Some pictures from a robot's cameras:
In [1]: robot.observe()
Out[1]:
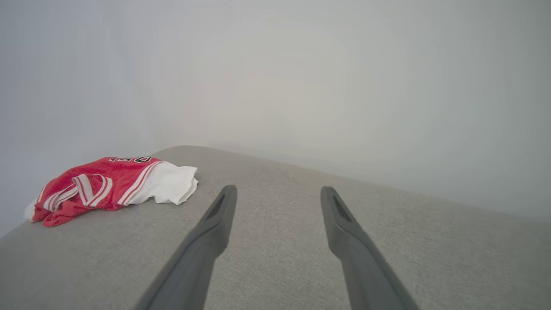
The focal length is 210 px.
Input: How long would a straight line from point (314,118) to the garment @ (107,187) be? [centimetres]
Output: 44.5
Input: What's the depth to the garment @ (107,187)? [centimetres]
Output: 38.5
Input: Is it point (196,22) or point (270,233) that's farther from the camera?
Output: point (196,22)
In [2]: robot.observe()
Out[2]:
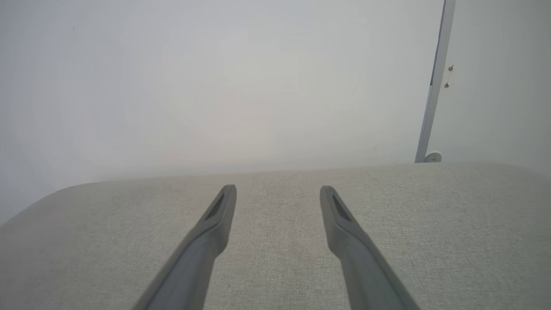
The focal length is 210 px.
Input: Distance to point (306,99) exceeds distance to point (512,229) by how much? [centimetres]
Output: 25.5
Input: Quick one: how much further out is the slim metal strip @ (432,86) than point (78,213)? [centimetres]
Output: 9.6
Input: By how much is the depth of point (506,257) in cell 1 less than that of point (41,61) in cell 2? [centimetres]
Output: 24.2
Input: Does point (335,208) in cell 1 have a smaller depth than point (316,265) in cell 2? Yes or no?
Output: yes
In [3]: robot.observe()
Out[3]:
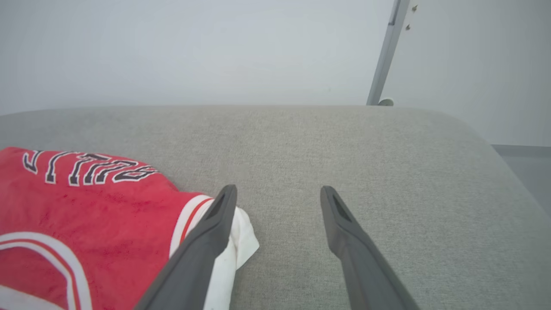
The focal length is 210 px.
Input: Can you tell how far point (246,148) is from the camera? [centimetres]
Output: 30.5
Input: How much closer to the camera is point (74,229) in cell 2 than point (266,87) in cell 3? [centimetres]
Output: 18.9
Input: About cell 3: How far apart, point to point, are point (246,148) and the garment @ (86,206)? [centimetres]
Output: 18.6
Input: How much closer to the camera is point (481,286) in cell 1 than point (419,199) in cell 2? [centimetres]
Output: 8.2
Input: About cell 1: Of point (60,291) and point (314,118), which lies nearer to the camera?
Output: point (60,291)
